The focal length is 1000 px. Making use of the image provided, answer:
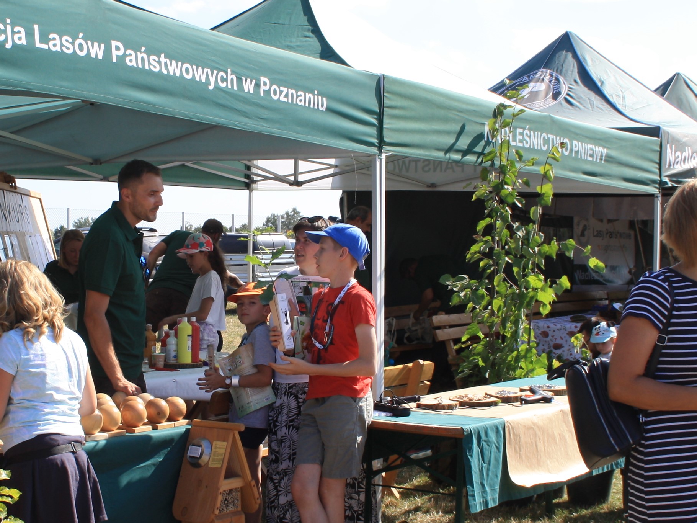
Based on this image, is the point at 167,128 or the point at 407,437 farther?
the point at 167,128

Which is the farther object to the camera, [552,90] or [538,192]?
[552,90]

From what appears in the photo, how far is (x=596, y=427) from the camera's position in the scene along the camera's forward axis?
291 centimetres

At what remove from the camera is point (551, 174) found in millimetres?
6700

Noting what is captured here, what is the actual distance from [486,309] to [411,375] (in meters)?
0.77

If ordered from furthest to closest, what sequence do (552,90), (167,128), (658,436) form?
(552,90) → (167,128) → (658,436)

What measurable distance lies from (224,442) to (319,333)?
1.96ft

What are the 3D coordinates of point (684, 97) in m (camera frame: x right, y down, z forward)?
(4.59, -2.26, 14.52)

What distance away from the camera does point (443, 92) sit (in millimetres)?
5832

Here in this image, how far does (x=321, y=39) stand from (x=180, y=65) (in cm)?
226

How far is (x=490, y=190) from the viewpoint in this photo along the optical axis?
655 cm

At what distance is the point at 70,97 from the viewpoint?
11.3 feet

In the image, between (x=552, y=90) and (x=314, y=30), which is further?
(x=552, y=90)

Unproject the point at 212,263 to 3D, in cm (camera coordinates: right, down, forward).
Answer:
(-81, 1, 591)

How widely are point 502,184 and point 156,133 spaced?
2191mm

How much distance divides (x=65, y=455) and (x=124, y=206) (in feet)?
4.34

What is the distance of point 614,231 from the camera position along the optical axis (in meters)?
11.7

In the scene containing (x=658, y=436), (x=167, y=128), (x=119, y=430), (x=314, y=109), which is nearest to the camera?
(x=658, y=436)

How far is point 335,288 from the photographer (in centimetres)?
423

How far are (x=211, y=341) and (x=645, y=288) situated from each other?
2.87 meters

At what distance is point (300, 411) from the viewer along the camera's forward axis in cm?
441

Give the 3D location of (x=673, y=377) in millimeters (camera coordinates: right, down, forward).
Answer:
(865, 312, 2820)

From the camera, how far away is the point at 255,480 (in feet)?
15.1
